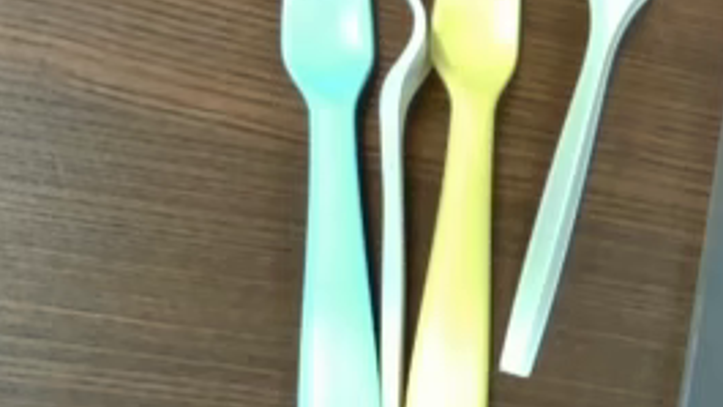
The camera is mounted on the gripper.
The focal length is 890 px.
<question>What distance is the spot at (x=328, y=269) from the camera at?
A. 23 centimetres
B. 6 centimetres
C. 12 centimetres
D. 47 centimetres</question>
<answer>A. 23 centimetres</answer>
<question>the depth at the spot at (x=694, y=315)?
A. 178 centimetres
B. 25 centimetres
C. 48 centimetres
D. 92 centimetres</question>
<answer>B. 25 centimetres</answer>
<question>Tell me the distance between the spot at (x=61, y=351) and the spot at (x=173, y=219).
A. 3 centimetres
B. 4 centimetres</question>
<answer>B. 4 centimetres</answer>
